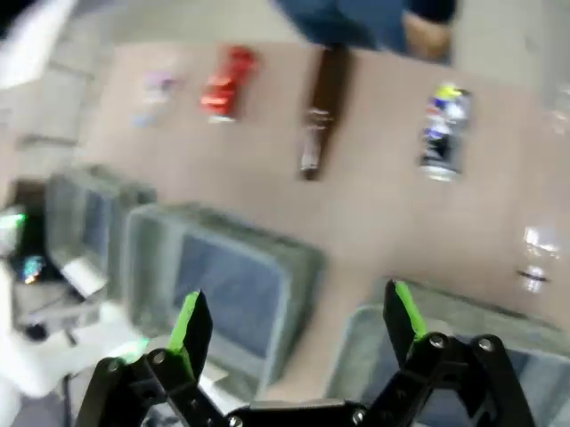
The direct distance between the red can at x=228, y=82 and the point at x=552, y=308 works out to 51.2 centimetres.
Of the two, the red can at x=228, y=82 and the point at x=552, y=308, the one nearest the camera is the point at x=552, y=308.
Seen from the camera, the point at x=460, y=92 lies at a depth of 33.3 centimetres.
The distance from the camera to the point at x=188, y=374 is 8.5 centimetres.
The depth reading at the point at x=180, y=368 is 8.7 centimetres.
